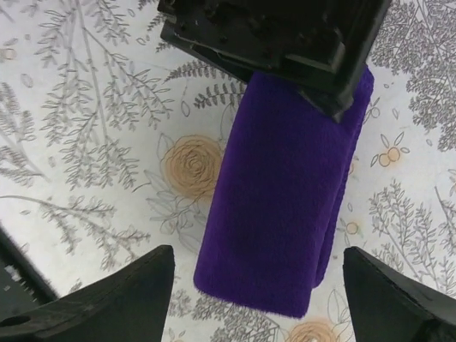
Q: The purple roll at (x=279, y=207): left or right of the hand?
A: right
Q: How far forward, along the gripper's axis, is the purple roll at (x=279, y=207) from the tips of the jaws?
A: 3.4cm
